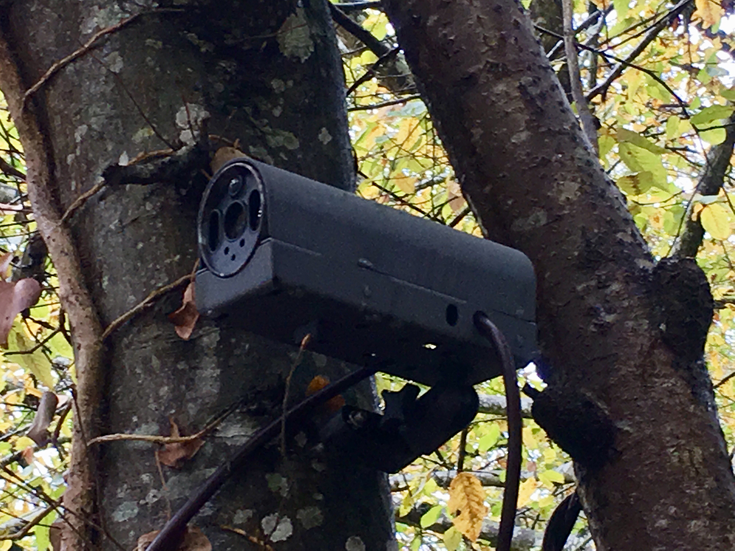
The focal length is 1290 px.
Let me know the depth of the black camera housing at pixel <357, 278>. I need it in cm. Return JSON.
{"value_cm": 71.3}
How far away does the green leaf at pixel <32, 358> sit from the point where this was shot in cm? Return JSON.
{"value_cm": 113.3}
From this vantage point, how far off is point <540, 223> in cm? Return JSON.
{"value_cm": 87.5}
Compare the depth of point <468, 25> and point <367, 364>. Which is farther? Return JSON.
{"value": "point <468, 25>"}
